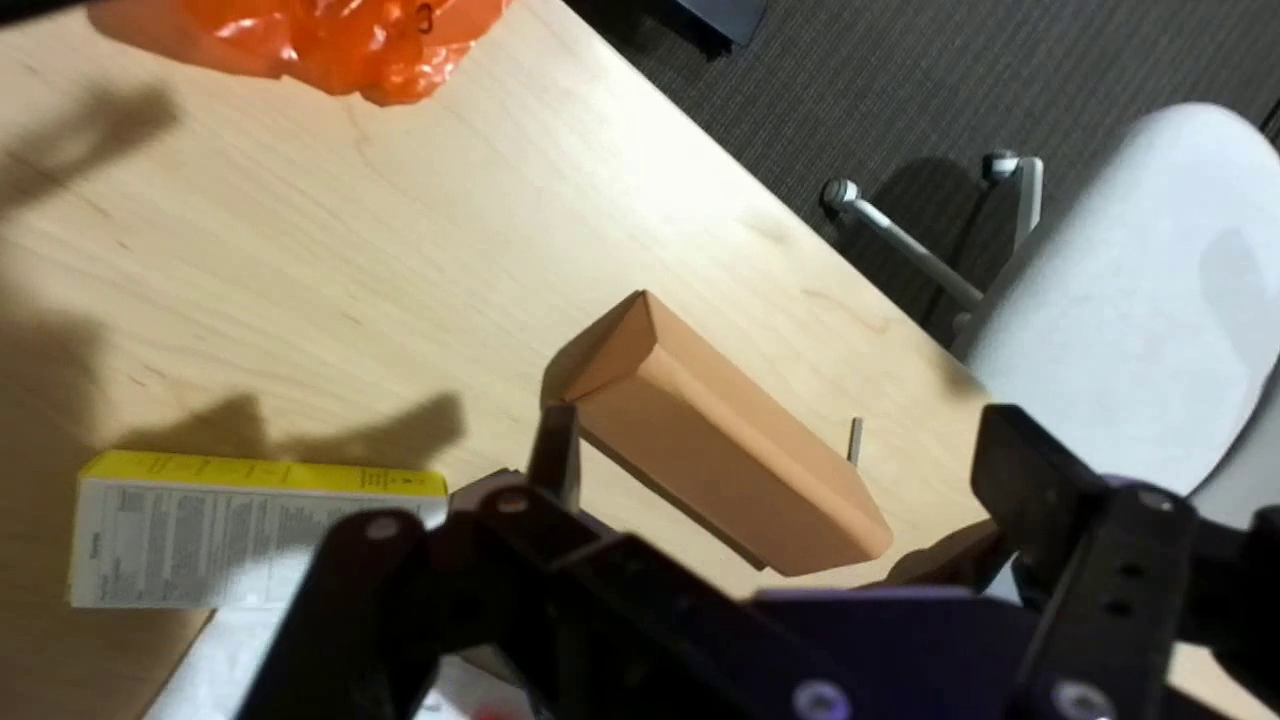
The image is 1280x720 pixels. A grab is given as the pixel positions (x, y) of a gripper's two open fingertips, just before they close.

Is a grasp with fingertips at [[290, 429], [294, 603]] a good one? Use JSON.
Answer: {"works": true}

